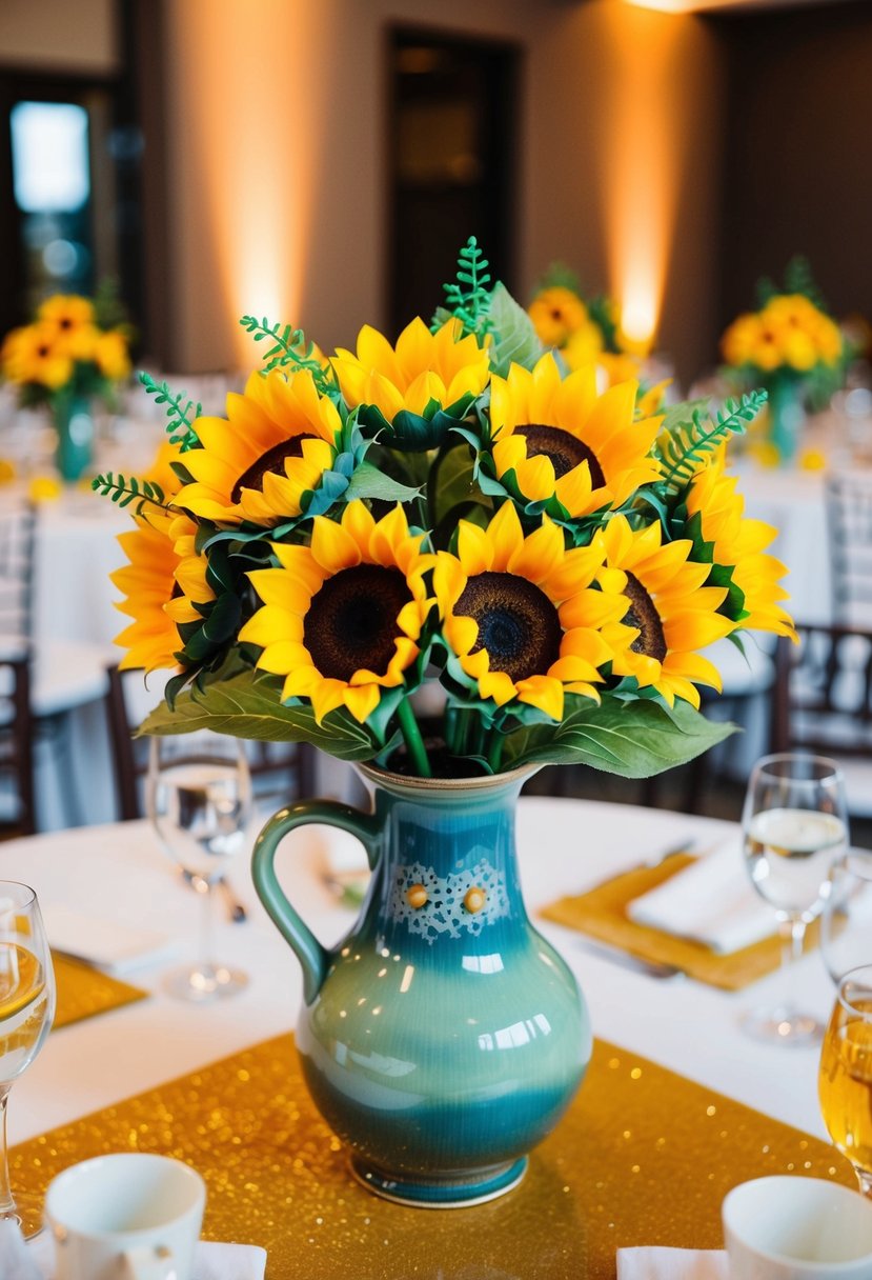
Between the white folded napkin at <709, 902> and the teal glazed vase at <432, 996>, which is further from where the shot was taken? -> white folded napkin
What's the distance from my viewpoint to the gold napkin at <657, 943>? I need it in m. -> 1.67
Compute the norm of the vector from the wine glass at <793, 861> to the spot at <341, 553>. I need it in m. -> 0.51
